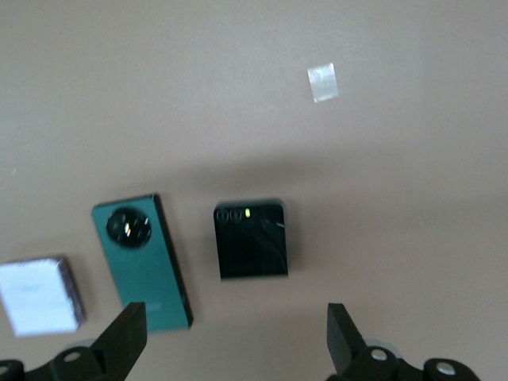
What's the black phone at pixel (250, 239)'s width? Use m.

0.069 meters.

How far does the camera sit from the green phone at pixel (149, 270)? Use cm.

32.9 centimeters.

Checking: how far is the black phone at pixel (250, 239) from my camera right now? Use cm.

31.1 centimeters.

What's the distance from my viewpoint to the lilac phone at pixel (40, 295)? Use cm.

33.6 centimeters.

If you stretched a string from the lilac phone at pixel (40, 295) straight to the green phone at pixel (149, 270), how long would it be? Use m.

0.126 meters.

